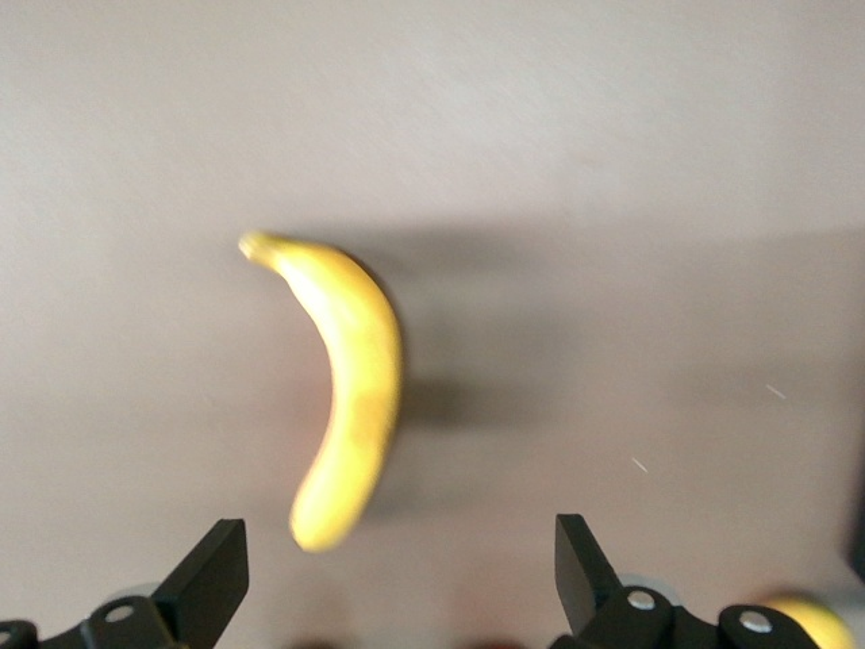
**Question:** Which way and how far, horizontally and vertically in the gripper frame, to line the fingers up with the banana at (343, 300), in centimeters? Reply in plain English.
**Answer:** To center the banana at (343, 300) on the tool axis, the gripper moves 3.8 cm to the left and 6.8 cm up.

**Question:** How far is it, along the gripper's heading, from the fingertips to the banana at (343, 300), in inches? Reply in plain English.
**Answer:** To be level with the banana at (343, 300), the gripper must still advance 4.6 in.

